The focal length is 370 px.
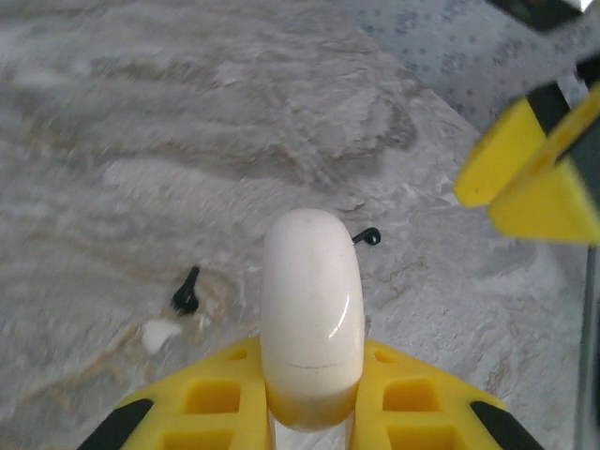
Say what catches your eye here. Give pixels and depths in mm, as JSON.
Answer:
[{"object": "charging case", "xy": [312, 300], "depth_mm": 66}]

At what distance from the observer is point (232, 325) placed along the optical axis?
234 millimetres

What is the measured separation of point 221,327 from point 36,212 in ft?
0.44

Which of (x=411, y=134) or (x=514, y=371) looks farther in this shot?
(x=411, y=134)

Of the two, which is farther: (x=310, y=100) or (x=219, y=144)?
(x=310, y=100)

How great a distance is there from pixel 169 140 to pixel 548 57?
1.947ft

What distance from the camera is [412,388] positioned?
0.07 m

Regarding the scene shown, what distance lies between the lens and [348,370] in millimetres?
65

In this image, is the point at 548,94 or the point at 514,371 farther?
the point at 514,371

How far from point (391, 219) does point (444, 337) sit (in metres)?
0.12

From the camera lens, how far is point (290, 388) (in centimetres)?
6.5

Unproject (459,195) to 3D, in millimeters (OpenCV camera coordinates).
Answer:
(90, -18, 213)

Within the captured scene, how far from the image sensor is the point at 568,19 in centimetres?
16.2

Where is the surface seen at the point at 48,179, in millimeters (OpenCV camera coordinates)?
(-166, -30, 236)

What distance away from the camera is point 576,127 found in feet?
0.44

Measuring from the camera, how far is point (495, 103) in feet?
2.09

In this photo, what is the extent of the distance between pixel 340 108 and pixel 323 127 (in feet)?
0.19

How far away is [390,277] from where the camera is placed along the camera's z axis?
1.056 feet
